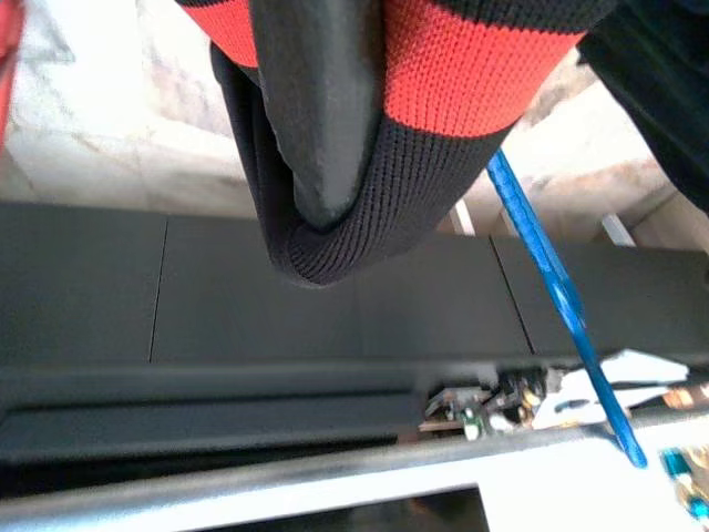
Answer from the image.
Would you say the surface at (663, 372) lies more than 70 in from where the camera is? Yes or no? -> No.
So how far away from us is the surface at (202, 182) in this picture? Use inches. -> 39 in.
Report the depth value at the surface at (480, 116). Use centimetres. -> 7 cm.
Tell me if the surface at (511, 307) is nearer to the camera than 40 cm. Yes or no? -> No.
